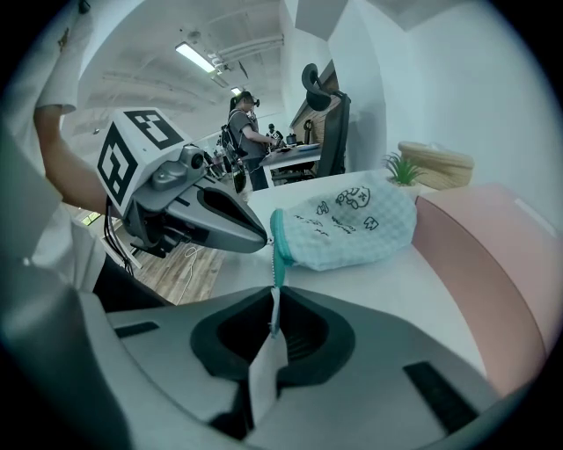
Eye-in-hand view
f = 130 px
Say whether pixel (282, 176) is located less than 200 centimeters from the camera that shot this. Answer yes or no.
yes

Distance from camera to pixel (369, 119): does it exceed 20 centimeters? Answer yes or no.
yes

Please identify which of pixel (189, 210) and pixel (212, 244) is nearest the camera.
pixel (189, 210)

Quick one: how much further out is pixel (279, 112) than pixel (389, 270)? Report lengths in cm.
399

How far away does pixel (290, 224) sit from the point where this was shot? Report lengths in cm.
16

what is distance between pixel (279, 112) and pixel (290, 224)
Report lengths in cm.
565

